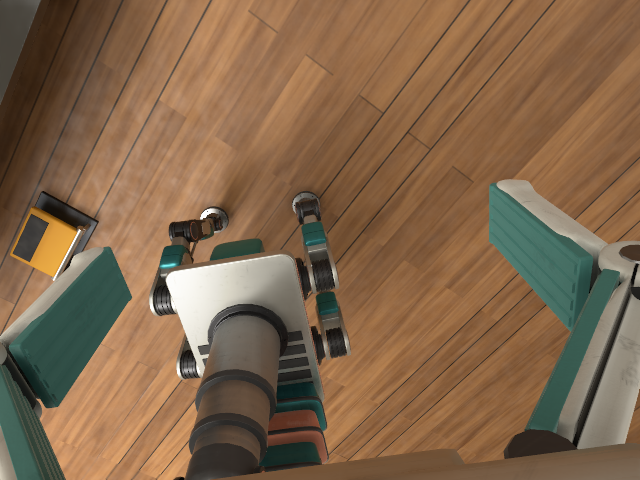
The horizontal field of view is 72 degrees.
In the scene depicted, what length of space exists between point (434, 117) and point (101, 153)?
108.2cm

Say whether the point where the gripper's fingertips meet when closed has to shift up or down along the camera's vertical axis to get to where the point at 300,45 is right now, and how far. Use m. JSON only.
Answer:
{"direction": "up", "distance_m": 0.576}

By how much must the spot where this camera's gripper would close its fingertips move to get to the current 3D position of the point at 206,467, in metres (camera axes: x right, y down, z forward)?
(-0.174, 0.363, 0.535)

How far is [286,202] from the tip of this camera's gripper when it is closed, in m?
1.37

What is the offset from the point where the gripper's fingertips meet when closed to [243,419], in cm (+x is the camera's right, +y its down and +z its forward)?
(-12.9, 31.8, 61.3)

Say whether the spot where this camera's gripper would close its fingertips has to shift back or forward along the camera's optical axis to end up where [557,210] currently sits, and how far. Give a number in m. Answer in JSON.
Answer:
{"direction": "back", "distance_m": 0.037}

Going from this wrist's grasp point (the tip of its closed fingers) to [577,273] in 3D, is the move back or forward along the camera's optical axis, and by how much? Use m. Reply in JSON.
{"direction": "back", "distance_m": 0.059}

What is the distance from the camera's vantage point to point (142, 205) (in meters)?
1.52

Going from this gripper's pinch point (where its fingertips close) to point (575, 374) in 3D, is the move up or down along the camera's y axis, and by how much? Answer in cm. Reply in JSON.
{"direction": "down", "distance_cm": 2.3}

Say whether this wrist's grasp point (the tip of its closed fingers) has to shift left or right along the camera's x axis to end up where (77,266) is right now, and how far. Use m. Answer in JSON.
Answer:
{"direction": "left", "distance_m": 0.078}

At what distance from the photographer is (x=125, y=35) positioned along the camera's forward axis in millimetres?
1283

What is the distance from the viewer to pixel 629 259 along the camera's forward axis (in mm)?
105

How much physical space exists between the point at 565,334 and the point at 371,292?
84.5 centimetres

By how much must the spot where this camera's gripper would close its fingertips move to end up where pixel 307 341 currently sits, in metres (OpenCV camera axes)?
(-0.024, 0.252, 0.931)

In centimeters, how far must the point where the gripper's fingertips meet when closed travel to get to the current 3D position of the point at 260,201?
137.5

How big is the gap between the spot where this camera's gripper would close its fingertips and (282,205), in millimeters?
1373

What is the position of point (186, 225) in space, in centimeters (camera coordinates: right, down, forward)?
(-37.7, -4.1, 124.7)

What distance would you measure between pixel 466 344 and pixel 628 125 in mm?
983

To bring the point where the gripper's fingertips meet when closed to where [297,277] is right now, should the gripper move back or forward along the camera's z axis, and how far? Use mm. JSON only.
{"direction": "forward", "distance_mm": 848}

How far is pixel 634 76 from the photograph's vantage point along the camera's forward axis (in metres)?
1.37
